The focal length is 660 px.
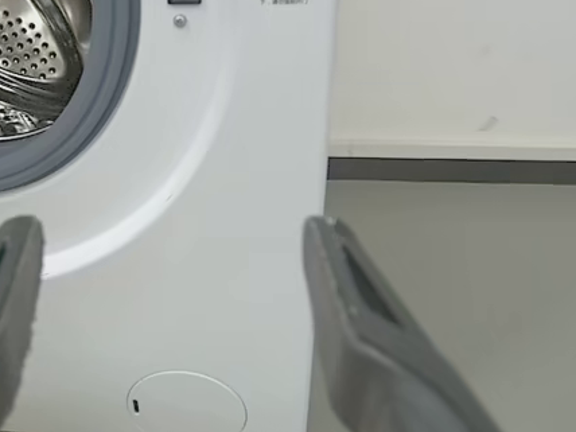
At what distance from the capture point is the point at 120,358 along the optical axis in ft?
1.959

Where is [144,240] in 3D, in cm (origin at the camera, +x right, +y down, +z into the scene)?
(-11.4, 1.9, 52.0)

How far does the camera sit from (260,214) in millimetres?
505

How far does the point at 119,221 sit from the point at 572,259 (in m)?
0.716

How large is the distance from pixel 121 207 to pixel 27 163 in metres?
0.083

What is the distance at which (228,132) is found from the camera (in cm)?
46.6

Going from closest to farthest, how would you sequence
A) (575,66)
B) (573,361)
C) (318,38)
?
(318,38)
(573,361)
(575,66)

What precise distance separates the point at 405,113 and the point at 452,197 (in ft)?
0.516

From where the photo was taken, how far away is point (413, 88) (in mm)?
1080

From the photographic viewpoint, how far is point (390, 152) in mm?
1127

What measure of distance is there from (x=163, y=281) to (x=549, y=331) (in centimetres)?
54.6

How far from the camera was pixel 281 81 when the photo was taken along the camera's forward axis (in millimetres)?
446

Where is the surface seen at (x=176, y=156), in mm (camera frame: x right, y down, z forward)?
(-84, -45, 496)

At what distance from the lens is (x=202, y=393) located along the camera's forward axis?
0.619m

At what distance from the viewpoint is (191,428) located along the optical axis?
649mm

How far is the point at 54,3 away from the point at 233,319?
0.500m

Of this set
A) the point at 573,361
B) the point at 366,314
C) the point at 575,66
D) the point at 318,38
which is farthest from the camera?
the point at 575,66

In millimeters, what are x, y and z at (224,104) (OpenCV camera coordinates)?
(-45, -77, 458)

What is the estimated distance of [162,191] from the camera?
20.12 inches

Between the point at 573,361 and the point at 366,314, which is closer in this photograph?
the point at 366,314

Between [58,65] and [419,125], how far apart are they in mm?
573

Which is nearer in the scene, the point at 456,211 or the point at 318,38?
the point at 318,38
